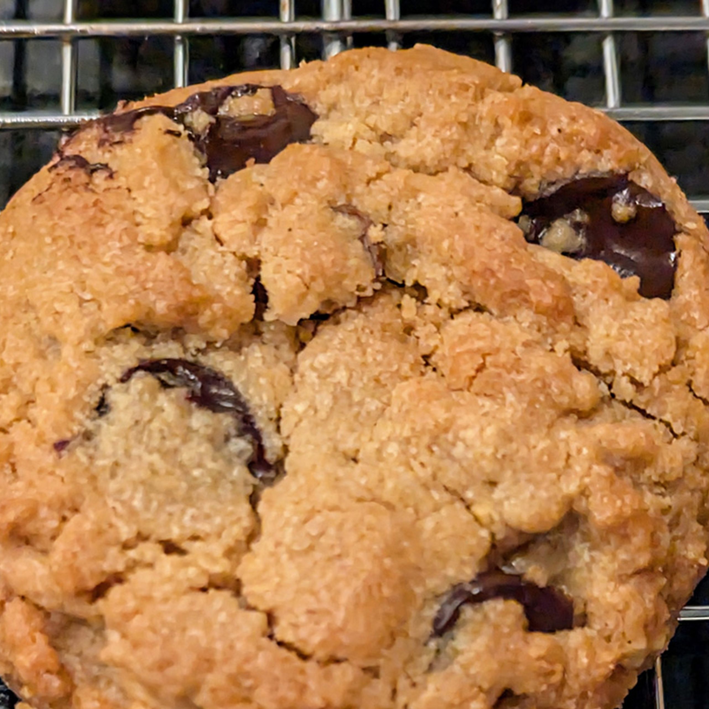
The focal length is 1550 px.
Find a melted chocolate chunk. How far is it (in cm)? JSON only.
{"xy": [227, 129], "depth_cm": 17.2}
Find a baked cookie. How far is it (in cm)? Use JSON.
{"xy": [339, 436], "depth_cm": 16.0}
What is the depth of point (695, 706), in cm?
20.1
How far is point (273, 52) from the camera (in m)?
0.213
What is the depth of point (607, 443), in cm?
16.1
